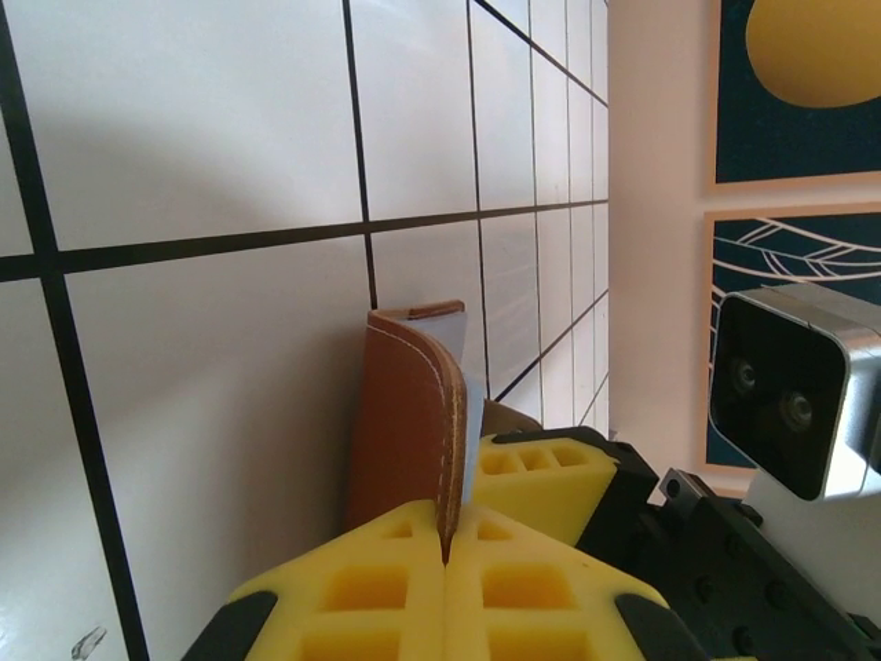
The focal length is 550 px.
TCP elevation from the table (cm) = 6
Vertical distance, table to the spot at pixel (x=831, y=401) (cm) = 13
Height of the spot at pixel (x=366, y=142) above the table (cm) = 0
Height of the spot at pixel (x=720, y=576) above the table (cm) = 11
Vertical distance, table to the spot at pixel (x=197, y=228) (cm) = 0
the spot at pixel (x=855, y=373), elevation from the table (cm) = 13
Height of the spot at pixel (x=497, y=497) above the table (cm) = 5
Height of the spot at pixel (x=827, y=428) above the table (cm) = 13
